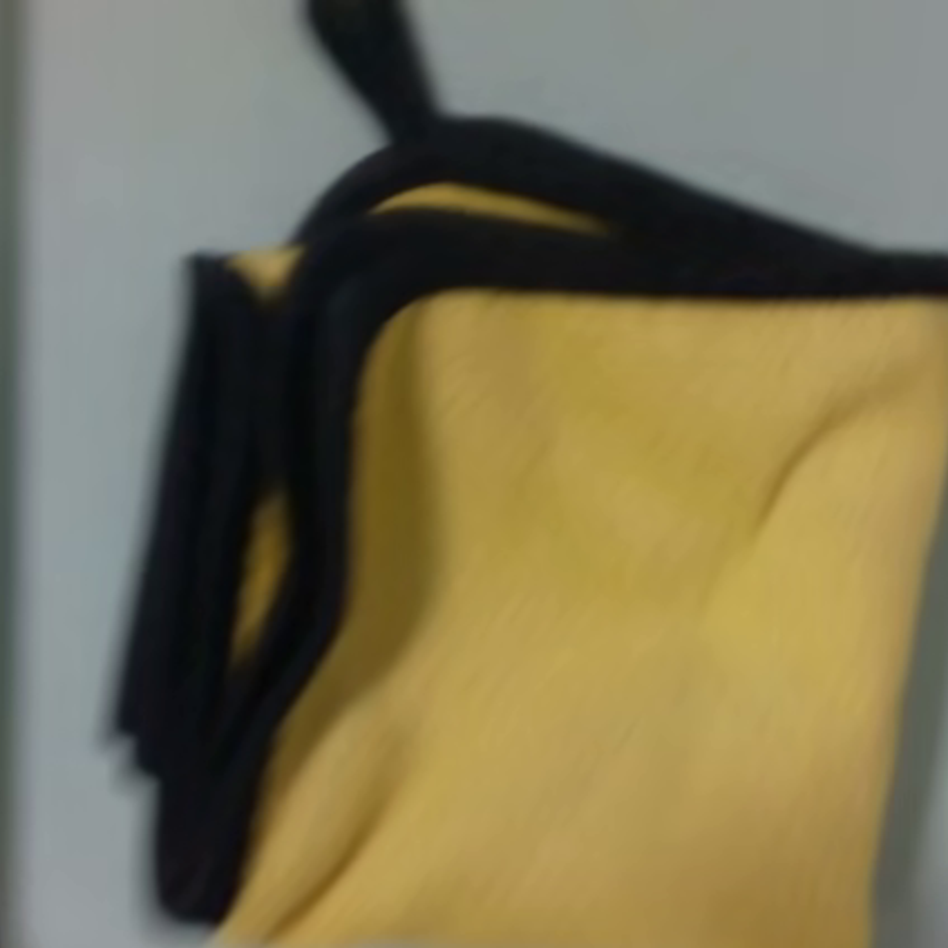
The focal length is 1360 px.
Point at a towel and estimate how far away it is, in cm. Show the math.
Position in the image: (620, 647)
Endpoints: (165, 450), (922, 571)
Apparent size = sqrt((922 - 165)**2 + (571 - 450)**2) = 767 px
Physical size ~ 15.0 cm
Distance from the camera = focal length * physical size / apparent size = 1360 * 15.0 / 767 = 26.6 cm
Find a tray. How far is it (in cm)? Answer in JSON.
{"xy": [83, 450], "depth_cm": 27.8}
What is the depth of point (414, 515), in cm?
26.3
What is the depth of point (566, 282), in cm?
26.9
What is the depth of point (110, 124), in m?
0.28
